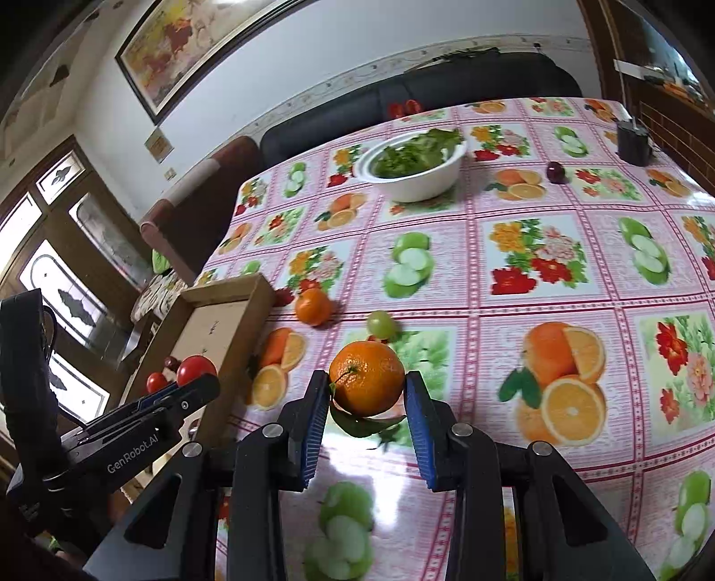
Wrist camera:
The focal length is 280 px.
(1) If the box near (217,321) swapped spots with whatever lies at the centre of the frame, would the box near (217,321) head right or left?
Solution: right
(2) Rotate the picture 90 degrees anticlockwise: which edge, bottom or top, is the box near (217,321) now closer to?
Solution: bottom
